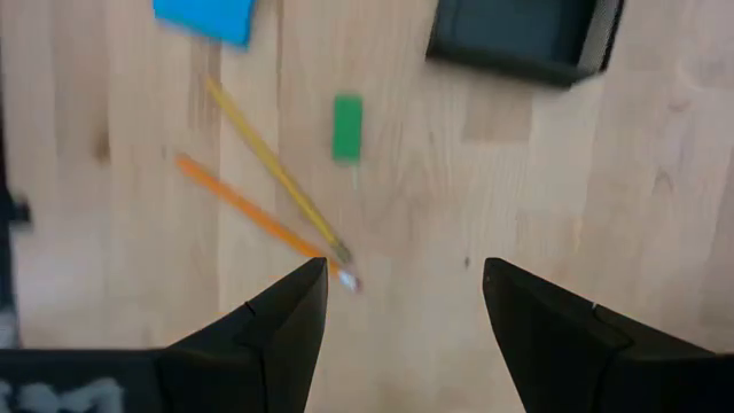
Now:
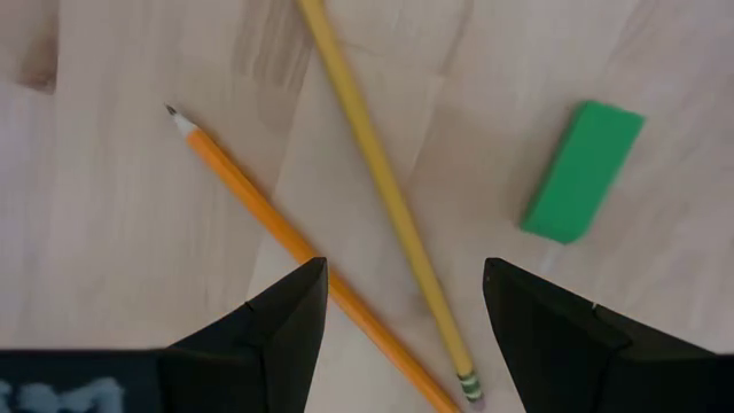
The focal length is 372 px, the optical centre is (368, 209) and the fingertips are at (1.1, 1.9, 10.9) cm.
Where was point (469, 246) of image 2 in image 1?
[317, 179]
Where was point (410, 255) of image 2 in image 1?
[289, 191]
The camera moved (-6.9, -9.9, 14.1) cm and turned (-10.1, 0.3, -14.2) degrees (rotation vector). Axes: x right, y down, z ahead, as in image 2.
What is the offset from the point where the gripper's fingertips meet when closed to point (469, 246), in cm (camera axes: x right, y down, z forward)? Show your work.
In image 1: (317, 179)
Lens distortion: small
Corrected for the turn = (317, 179) rotated by (10.1, -0.3, 14.2) degrees = (331, 100)
Parallax in y = 100 - 246 = -146 px
Pixels from centre = 100 - 209 = -109 px
Depth = (focal length · move down - pixels from centre · move ahead) / parallax = (372 · (-9.9) - (-109) · 14.1) / (-146) = (-3682.8 - (-1536.9)) / (-146) = -2145.9 / (-146) = 14.7 cm
Right of the camera = (x - centre x) · depth / focal length = (469 - 368) · 14.7 / 372 = 4.0 cm
Down from the camera = (y - centre y) · depth / focal length = (246 - 209) · 14.7 / 372 = 1.5 cm
From the fingertips = (right, down, depth) - fingertips = (4.0, 1.5, 14.7) - (1.1, 1.9, 10.9) = (2.9, -0.4, 3.8) cm
Between the fingers? no
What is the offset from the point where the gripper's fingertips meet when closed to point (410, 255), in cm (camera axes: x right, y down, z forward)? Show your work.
In image 1: (289, 191)
Lens distortion: small
Corrected for the turn = (289, 191) rotated by (10.1, -0.3, 14.2) degrees = (300, 105)
Parallax in y = 105 - 255 = -150 px
Pixels from centre = 105 - 209 = -104 px
Depth = (focal length · move down - pixels from centre · move ahead) / parallax = (372 · (-9.9) - (-104) · 14.1) / (-150) = (-3682.8 - (-1466.4)) / (-150) = -2216.4 / (-150) = 14.8 cm
Right of the camera = (x - centre x) · depth / focal length = (410 - 368) · 14.8 / 372 = 1.7 cm
Down from the camera = (y - centre y) · depth / focal length = (255 - 209) · 14.8 / 372 = 1.8 cm
From the fingertips = (right, down, depth) - fingertips = (1.7, 1.8, 14.8) - (1.1, 1.9, 10.9) = (0.6, -0.1, 3.9) cm
Between the fingers? no
